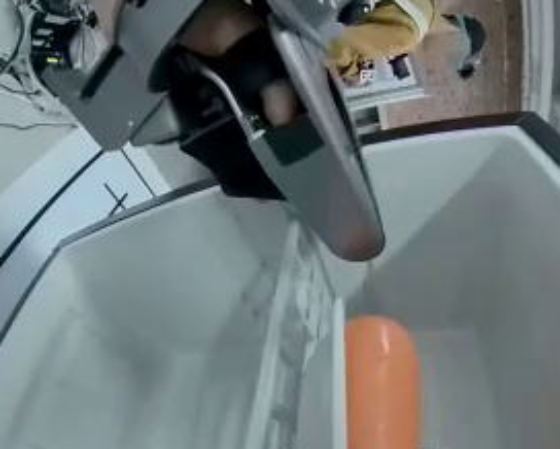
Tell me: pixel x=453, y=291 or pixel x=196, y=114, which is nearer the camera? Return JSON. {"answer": "pixel x=196, y=114"}
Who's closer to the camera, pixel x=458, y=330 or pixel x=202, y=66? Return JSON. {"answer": "pixel x=202, y=66"}
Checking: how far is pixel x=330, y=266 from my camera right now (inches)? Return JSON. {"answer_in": 10.2}
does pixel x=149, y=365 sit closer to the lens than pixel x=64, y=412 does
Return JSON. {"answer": false}
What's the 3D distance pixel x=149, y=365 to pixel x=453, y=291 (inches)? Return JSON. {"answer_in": 13.2}
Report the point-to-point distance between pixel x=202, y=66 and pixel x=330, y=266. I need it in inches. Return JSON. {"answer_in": 7.1}
